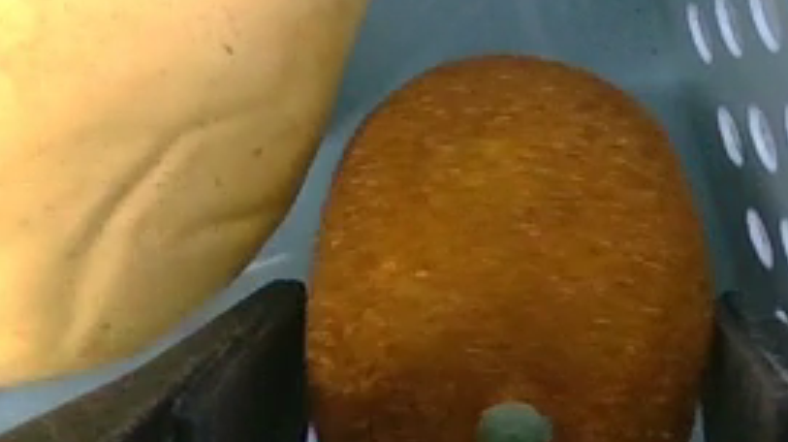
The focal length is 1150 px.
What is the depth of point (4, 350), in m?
0.118
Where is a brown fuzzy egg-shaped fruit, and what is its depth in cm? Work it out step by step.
Pixel: (507, 330)
Endpoints: (306, 318), (710, 318)
Apparent size = 710 - 306 = 404 px
Real size ≈ 4.3 cm
Depth = focal length × real size / apparent size = 1150 × 4.3 / 404 = 12.2 cm
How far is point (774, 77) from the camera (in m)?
0.130
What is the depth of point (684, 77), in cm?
17.4
